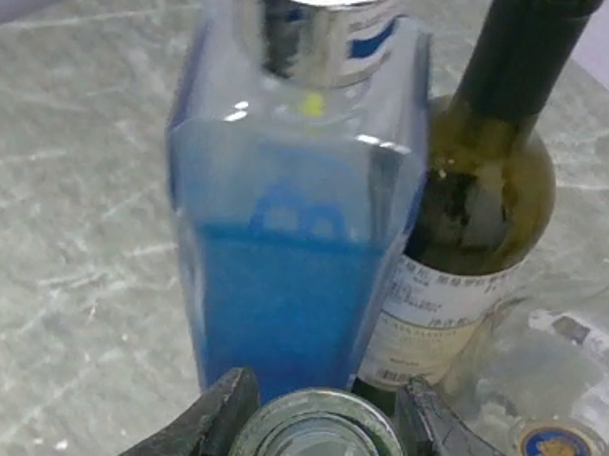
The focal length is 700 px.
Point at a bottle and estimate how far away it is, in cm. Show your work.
Position in the image: (300, 108)
Edges: (168, 161), (422, 161)
Size in the image = 422 - 168 = 254 px
True size ≈ 6.0 cm
Depth = focal length * true size / size in the image = 700 * 6.0 / 254 = 16.5 cm
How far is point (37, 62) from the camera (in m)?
0.509
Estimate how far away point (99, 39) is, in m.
0.528
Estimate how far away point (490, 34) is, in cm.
20.7
